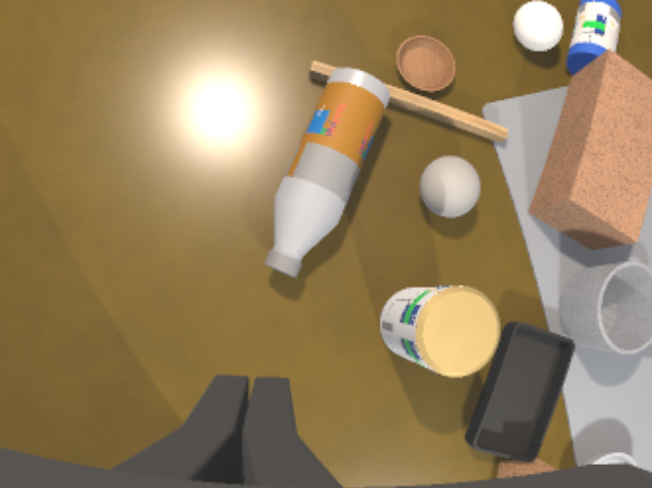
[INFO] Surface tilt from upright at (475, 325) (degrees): 90°
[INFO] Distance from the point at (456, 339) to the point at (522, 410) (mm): 191 millimetres
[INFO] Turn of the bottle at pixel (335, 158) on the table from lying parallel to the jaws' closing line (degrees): 68°
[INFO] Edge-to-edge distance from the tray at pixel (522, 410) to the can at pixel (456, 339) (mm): 58 millimetres
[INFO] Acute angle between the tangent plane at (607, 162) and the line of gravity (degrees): 90°
